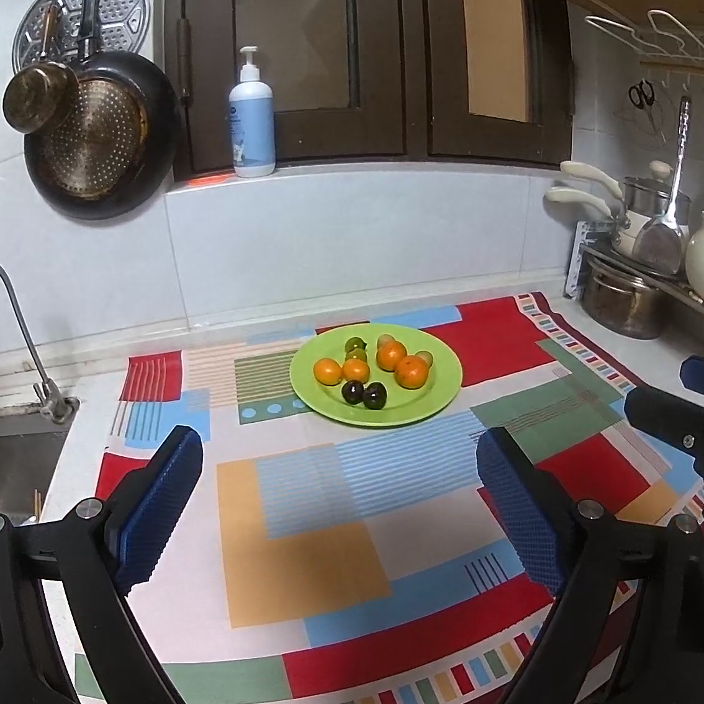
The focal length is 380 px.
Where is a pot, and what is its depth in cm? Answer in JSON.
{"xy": [621, 302], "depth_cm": 53.6}
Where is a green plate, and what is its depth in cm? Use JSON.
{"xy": [404, 405], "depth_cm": 43.2}
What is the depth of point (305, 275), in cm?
55.6
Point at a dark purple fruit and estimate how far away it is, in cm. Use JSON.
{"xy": [352, 392], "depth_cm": 43.0}
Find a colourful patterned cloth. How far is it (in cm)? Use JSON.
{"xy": [335, 568], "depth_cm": 26.4}
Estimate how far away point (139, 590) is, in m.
0.229
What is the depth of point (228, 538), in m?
0.288
